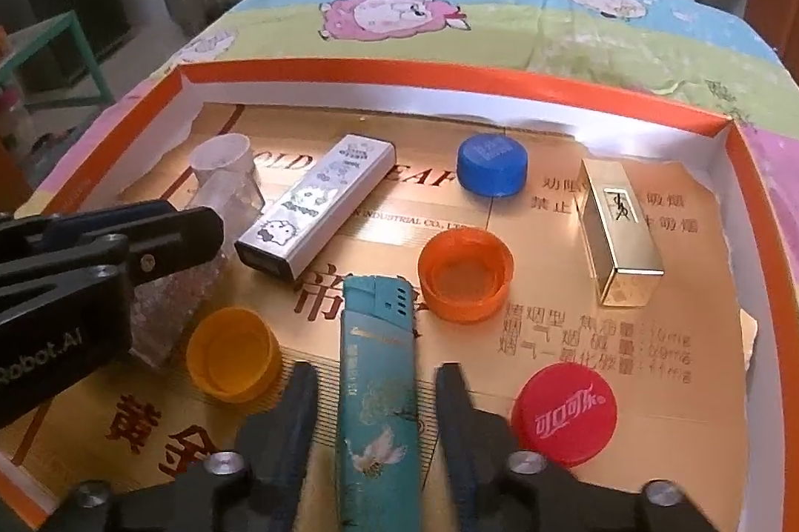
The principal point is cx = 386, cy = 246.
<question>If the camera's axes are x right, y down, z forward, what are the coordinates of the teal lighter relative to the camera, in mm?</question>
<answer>(0, 43, 117)</answer>
